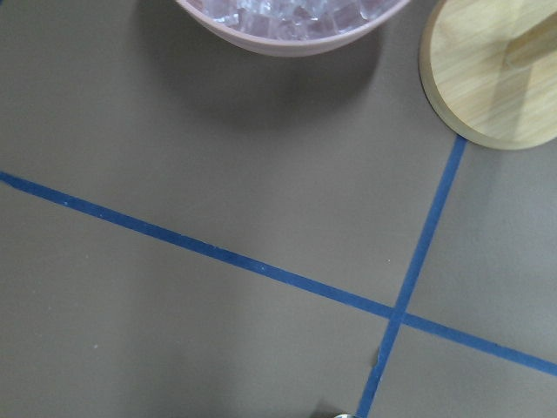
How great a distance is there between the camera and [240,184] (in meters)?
0.333

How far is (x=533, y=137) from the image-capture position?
327mm

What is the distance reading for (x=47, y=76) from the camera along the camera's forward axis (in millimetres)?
330

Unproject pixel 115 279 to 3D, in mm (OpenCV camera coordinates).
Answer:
(-134, 59, 329)

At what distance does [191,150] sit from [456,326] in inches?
10.44

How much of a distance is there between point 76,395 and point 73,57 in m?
0.277

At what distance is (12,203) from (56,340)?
0.117m

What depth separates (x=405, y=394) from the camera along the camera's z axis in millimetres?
334

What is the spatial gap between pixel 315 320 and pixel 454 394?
132 millimetres

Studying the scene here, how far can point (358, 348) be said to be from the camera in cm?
33.3

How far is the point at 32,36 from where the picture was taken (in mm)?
330

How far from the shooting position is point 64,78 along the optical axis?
33.0cm

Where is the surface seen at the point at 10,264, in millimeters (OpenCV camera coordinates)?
(-219, 46, 328)

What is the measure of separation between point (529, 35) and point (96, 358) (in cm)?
41.9

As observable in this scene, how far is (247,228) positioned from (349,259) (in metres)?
0.088

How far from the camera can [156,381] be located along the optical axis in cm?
32.9

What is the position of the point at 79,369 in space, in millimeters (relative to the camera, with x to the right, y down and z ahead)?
(-163, 132, 328)

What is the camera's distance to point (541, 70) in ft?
1.065
